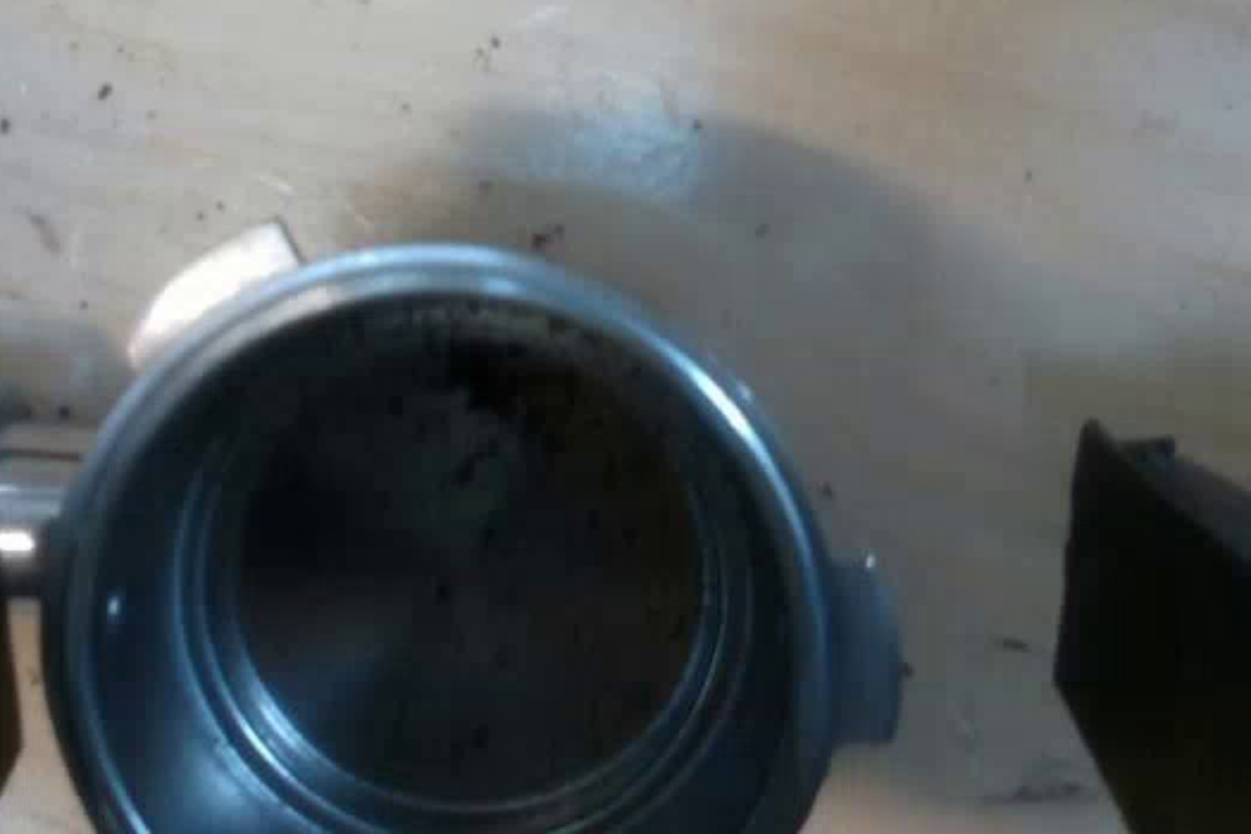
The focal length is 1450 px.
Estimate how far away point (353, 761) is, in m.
0.131
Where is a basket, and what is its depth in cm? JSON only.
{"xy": [442, 275], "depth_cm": 10.0}
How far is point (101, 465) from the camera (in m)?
0.103
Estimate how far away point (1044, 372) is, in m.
0.137
